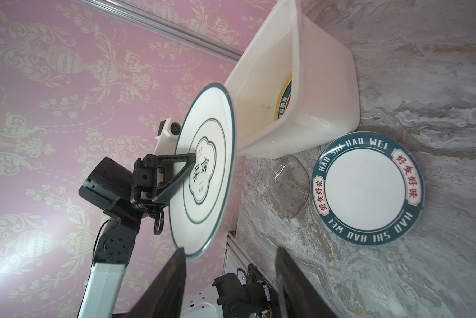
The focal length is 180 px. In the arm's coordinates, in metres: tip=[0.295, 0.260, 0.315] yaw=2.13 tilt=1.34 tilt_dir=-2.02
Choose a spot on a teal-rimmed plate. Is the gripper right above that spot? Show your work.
Teal-rimmed plate: at (367, 180)
Where the gripper would land: (472, 255)
Gap right in the image ~ -0.071 m
Gap up in the image ~ 0.108 m
Image right, in the arm's axes = (cos(yaw), sin(yaw)) = (cos(2.13), sin(2.13)) = (-0.531, 0.848)
Image up, in the arm's axes = (-sin(yaw), cos(yaw)) = (-0.848, -0.531)
Move = gap right * image right + gap up * image up = -0.071 * (-0.531, 0.848) + 0.108 * (-0.848, -0.531) = (-0.054, -0.118) m
Target = tip + move = (0.295, 0.260) + (-0.054, -0.118) = (0.241, 0.142) m
Length of the move = sqrt((-0.054)**2 + (-0.118)**2) = 0.130 m
Lined up (within 0.02 m)? 0.130 >= 0.02, so no
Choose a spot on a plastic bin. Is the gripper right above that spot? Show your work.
Plastic bin: at (283, 51)
Where the gripper would land: (472, 255)
Gap right in the image ~ -0.085 m
Gap up in the image ~ 0.395 m
Image right, in the arm's axes = (cos(yaw), sin(yaw)) = (cos(2.13), sin(2.13)) = (-0.531, 0.848)
Image up, in the arm's axes = (-sin(yaw), cos(yaw)) = (-0.848, -0.531)
Move = gap right * image right + gap up * image up = -0.085 * (-0.531, 0.848) + 0.395 * (-0.848, -0.531) = (-0.290, -0.282) m
Target = tip + move = (0.295, 0.260) + (-0.290, -0.282) = (0.005, -0.022) m
Length of the move = sqrt((-0.290)**2 + (-0.282)**2) = 0.405 m
Lined up (within 0.02 m)? 0.405 >= 0.02, so no
